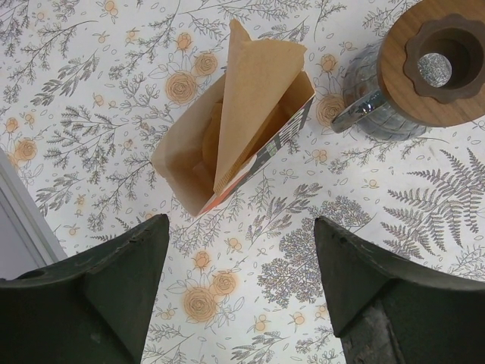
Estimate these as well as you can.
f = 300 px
teleop check: sideways distance from claw to the brown paper coffee filter located at (263, 67)?
Answer:
right: 1.1 cm
Tell me the along-axis distance from the gripper's tips to the brown paper coffee filter located at (263, 67).
Answer:
approx. 5.8 cm
